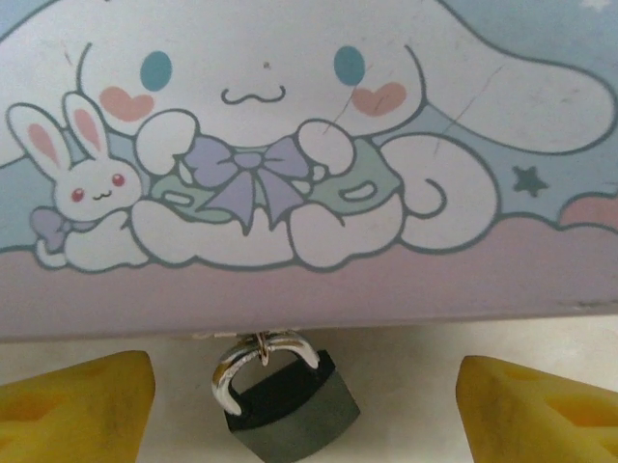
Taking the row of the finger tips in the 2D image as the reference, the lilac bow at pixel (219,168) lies above it.
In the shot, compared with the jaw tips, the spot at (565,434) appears lower.
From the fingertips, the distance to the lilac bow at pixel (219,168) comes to 5.7 centimetres.
